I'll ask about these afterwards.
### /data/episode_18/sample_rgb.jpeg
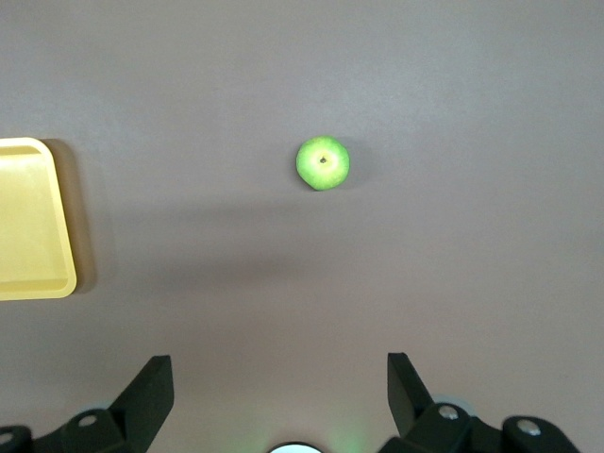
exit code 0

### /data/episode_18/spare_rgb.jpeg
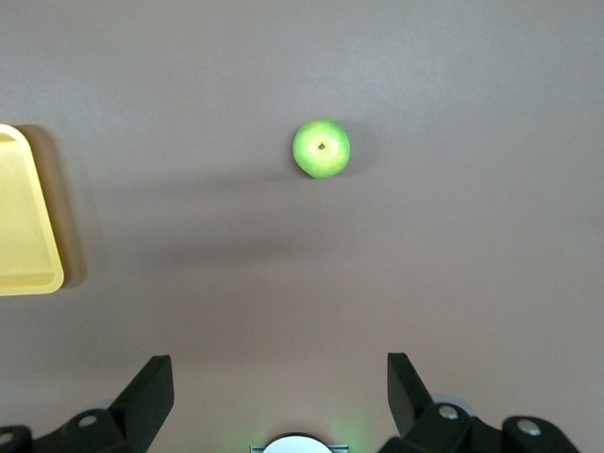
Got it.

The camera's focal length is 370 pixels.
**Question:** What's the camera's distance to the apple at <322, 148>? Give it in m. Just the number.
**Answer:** 0.474

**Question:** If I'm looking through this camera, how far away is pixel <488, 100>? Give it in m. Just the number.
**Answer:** 0.500

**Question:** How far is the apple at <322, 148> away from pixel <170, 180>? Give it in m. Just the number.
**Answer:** 0.241

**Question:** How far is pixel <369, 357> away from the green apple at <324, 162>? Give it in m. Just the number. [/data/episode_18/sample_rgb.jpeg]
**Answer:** 0.355

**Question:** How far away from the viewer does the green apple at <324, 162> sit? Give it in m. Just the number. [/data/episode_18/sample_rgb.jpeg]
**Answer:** 0.515

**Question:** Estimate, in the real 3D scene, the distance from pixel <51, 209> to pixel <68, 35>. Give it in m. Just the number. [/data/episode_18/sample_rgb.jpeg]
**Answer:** 0.274

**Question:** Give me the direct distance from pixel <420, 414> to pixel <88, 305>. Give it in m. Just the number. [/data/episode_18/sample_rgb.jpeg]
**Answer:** 0.683

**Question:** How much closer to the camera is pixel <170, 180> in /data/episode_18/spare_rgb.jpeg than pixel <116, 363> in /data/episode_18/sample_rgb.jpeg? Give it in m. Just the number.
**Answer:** 0.116

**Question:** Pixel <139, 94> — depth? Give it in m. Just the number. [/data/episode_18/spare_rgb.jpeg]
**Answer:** 0.518

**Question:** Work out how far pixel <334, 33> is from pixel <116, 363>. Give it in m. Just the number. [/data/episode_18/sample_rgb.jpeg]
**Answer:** 0.676

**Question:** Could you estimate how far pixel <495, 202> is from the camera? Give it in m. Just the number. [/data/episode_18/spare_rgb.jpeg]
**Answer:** 0.540

